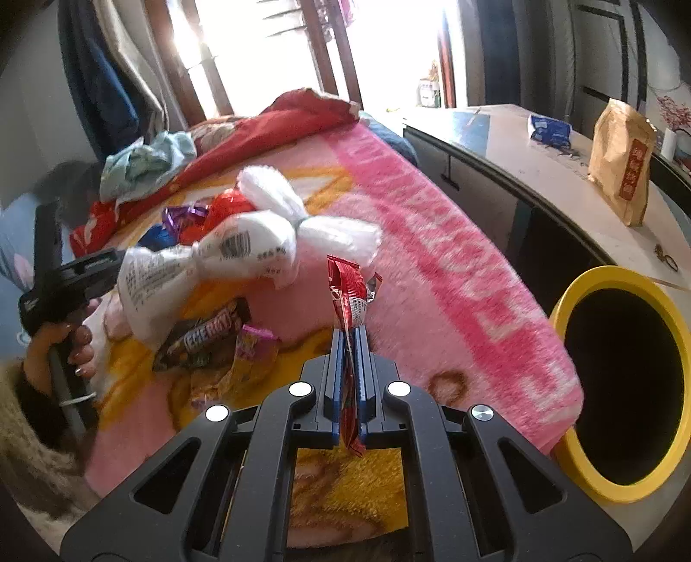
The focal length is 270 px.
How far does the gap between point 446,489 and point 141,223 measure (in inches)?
23.74

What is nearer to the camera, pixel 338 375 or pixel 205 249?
pixel 338 375

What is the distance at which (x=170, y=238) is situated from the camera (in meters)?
0.258

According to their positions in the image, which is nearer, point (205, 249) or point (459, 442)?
point (459, 442)

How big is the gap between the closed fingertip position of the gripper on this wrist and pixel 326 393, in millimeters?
49

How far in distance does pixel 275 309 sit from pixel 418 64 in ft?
9.955

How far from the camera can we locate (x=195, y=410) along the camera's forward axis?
15.3cm

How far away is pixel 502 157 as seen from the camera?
572mm

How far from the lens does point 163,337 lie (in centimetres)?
17.3

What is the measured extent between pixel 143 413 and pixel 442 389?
0.762 feet

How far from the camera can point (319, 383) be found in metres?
0.085

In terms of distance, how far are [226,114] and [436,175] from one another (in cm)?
127.6

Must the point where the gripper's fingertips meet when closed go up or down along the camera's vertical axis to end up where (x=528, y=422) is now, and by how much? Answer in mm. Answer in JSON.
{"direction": "down", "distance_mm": 48}

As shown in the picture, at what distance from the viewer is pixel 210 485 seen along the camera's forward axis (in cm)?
4.2

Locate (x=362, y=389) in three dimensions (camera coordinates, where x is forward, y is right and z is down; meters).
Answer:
(0.082, 0.005, 0.037)

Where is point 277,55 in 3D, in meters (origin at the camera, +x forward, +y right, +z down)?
(1.140, -0.406, -1.298)

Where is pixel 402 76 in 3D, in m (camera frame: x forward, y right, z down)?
(2.174, 0.597, -2.083)

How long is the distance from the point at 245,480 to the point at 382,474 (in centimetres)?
10.0

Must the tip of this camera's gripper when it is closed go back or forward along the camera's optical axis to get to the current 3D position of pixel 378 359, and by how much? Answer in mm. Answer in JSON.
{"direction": "back", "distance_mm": 31}

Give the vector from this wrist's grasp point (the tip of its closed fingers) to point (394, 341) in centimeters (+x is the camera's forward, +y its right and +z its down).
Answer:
(3.6, 3.0, 0.6)

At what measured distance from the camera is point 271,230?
18.3 centimetres

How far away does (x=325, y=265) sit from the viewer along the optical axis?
22.4cm

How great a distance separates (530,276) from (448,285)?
549 millimetres

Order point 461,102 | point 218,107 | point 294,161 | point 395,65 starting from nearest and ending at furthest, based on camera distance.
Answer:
point 294,161 < point 218,107 < point 461,102 < point 395,65

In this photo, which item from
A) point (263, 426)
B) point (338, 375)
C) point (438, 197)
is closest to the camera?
point (263, 426)

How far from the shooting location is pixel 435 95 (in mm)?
2235

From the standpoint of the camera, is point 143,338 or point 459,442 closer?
point 459,442
